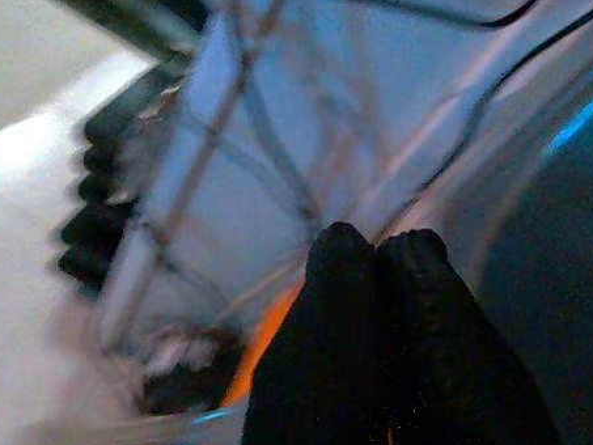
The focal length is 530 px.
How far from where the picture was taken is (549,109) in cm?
33.2

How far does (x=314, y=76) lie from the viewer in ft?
1.418

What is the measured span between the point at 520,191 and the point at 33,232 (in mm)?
870

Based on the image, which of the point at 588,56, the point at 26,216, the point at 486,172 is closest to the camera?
the point at 588,56

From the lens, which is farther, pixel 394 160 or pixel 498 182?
pixel 394 160

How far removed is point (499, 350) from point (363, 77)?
386 millimetres

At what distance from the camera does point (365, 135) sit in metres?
0.465

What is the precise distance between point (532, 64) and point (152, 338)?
0.662m

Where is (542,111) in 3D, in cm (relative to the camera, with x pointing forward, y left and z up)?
(33.7, -16.5, 7.5)

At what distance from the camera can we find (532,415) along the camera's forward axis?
0.192 ft

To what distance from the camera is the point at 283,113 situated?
46.3 centimetres

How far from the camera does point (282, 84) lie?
0.443 m

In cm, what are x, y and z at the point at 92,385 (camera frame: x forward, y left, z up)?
(85.8, 32.3, -25.8)

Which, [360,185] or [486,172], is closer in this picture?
[486,172]

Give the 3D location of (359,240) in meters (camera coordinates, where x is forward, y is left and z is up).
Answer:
(0.091, -0.011, -0.003)

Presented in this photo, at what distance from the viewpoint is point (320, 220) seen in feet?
1.790

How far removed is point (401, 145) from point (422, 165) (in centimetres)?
2.6

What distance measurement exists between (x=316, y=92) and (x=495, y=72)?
0.147 meters

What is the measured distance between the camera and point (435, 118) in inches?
17.13

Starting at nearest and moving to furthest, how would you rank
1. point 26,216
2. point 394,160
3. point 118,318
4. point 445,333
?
point 445,333 < point 394,160 < point 118,318 < point 26,216

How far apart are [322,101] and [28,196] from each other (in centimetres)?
73.6

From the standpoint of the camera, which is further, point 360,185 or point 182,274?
point 182,274

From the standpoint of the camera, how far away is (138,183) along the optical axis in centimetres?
52.5
